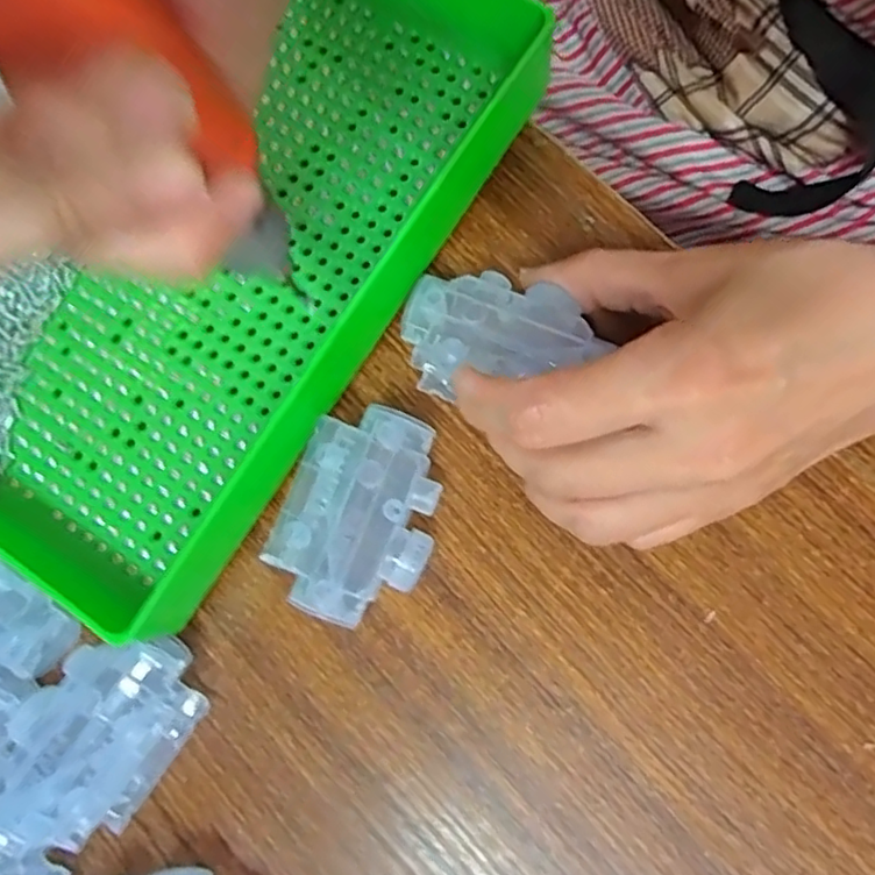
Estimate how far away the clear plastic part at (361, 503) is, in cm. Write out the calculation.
Edges: (405, 414), (317, 619)
True span ~ 7.4 cm
Apparent span = sqrt((405 - 317)**2 + (619 - 414)**2) = 223 px
Focal length ~ 710 px
Distance = focal length * true span / apparent span = 710 * 7.4 / 223 = 23.6 cm
